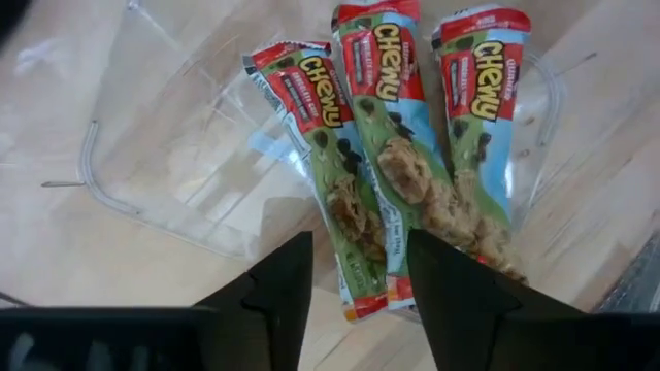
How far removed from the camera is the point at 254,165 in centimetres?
17.3

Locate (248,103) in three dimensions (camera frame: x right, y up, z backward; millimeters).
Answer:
(-44, 44, -173)

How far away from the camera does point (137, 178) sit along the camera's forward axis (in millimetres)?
178

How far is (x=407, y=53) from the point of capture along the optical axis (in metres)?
0.135

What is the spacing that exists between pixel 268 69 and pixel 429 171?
79 millimetres

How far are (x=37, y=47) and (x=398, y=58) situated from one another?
19.4cm

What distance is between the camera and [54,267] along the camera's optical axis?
0.600 ft

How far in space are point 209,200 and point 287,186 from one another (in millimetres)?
42

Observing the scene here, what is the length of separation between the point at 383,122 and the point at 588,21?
12.1 cm

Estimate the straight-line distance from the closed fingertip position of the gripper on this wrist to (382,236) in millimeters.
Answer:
30

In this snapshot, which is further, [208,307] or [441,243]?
[441,243]

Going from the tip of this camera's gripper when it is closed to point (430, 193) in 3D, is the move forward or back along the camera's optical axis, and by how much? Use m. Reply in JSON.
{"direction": "forward", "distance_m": 0.021}

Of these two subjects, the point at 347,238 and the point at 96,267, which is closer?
the point at 347,238

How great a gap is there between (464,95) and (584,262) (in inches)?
4.20

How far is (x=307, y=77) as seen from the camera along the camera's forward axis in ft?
0.460

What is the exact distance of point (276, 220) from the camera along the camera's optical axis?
0.567ft

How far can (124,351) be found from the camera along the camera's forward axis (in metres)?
0.035

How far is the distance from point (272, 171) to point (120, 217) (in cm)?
8.8

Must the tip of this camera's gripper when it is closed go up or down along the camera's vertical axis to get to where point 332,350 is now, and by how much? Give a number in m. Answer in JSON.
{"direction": "down", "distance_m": 0.063}

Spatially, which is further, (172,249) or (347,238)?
(172,249)

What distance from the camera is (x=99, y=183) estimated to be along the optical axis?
0.589 feet

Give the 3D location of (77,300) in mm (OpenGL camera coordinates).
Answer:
(-140, -62, -182)

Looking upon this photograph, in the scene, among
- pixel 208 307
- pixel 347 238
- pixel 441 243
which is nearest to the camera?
pixel 208 307

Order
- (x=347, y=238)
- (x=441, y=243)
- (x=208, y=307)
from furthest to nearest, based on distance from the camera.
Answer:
(x=347, y=238), (x=441, y=243), (x=208, y=307)

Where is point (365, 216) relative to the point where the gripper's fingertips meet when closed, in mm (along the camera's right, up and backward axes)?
(4, 7, -28)

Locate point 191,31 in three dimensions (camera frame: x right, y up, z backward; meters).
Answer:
(-0.074, 0.083, -0.174)

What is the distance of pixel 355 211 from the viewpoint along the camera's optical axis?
13.7 centimetres
